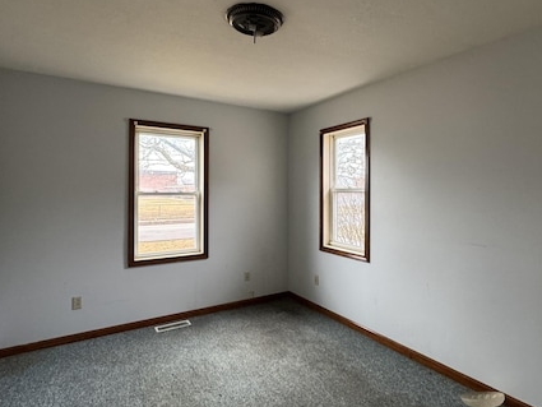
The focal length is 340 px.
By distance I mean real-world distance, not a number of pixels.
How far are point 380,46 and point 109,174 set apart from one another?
9.04 ft

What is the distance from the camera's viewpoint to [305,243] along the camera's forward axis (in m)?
4.22

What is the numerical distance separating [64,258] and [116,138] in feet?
3.98

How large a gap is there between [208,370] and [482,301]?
2.10m

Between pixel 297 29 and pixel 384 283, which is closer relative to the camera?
pixel 297 29

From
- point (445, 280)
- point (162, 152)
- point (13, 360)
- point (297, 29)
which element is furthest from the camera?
point (162, 152)

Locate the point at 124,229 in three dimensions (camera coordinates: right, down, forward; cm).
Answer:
(-145, 24, 359)

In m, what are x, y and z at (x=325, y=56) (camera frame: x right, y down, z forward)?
(0.43, -1.13, 2.57)

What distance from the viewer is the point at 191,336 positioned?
3.42 metres

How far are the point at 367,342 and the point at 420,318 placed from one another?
0.62m

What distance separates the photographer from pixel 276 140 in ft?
14.4

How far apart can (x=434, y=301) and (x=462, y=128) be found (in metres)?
1.37

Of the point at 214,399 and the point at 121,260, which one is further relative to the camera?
the point at 121,260

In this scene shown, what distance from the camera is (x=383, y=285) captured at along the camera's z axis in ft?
10.3

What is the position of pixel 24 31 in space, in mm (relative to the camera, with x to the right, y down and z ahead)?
(-1595, -1133, 2334)

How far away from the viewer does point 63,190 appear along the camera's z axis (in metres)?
3.32

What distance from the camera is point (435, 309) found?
2656mm

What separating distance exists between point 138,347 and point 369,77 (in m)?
3.17

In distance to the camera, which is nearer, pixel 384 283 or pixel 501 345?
pixel 501 345

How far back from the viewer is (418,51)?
95.2 inches

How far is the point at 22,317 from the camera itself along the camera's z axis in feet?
10.5

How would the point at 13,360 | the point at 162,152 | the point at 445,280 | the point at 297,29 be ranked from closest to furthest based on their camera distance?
the point at 297,29 → the point at 445,280 → the point at 13,360 → the point at 162,152

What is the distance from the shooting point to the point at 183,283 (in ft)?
12.7
